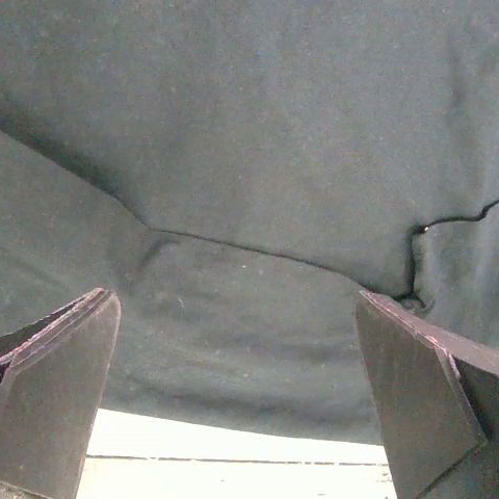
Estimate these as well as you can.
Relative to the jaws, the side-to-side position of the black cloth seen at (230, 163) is 4 millimetres left.
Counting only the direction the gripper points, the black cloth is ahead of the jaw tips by 109 millimetres.
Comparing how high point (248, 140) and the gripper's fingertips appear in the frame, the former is higher.
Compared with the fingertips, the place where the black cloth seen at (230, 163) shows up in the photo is higher.
